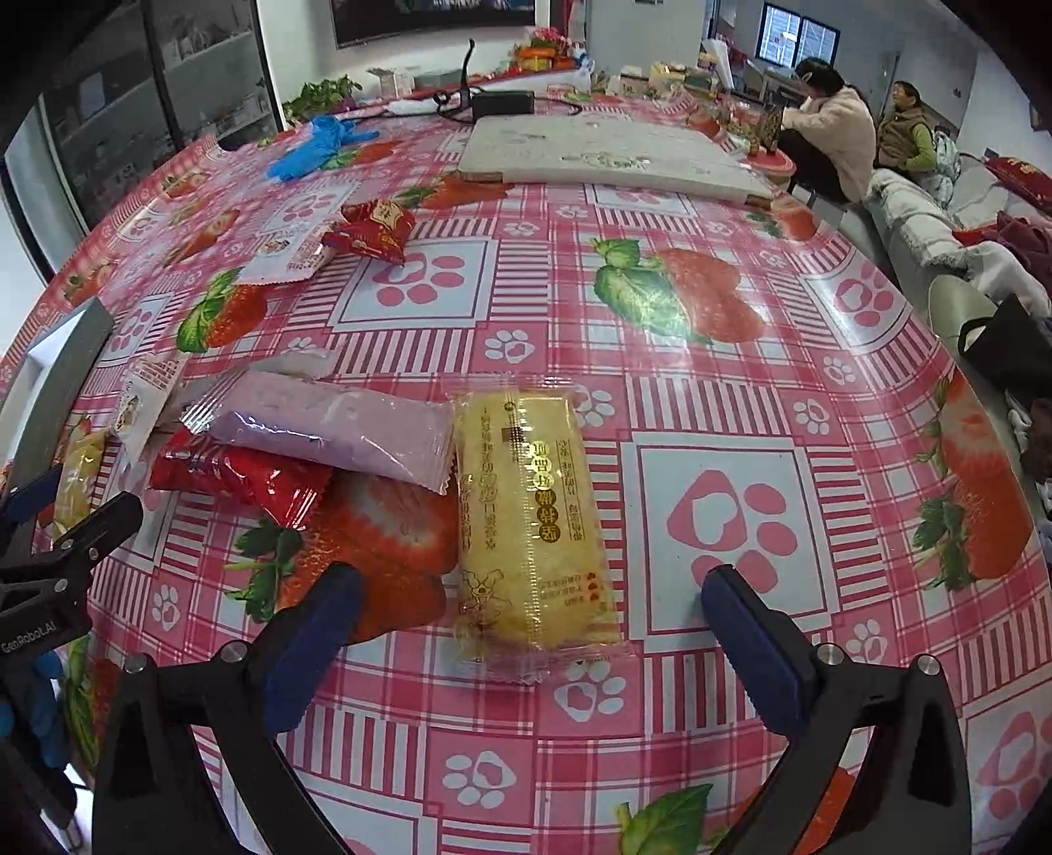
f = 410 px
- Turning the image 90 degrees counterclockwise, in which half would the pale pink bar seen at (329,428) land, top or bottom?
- bottom
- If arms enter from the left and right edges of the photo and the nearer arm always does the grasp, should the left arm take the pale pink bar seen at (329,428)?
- yes
